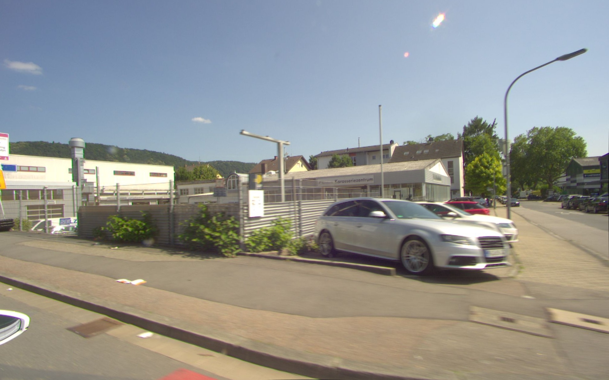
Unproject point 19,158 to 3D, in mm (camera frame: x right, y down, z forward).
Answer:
(-46046, -5872, 50321)

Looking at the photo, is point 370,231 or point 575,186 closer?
point 370,231

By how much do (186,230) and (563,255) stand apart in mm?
9826

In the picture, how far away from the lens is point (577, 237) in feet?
42.9

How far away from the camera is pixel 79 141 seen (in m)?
34.4

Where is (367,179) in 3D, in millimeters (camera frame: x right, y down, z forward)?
(5915, -1516, 29614)

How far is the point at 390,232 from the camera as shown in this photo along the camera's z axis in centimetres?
586

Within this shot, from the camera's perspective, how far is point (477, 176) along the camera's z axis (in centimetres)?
5407

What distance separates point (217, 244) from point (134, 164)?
227ft

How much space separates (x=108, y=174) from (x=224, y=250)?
66885mm

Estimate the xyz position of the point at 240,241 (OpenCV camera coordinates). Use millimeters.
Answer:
(-1428, 968, 6870)

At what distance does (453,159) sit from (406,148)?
35.4ft

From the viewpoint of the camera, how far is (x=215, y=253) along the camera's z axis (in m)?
7.18

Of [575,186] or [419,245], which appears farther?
[575,186]

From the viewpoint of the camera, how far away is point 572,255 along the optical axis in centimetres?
829

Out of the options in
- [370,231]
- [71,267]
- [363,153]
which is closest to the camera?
[370,231]

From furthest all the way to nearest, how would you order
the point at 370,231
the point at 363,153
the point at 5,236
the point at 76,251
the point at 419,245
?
the point at 363,153 → the point at 5,236 → the point at 76,251 → the point at 370,231 → the point at 419,245

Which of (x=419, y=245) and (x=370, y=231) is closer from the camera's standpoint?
(x=419, y=245)

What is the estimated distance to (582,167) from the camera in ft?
219

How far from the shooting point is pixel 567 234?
14.1 metres

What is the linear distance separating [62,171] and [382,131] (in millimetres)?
61715

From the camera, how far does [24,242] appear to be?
10493 mm

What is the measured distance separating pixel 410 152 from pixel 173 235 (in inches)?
2487
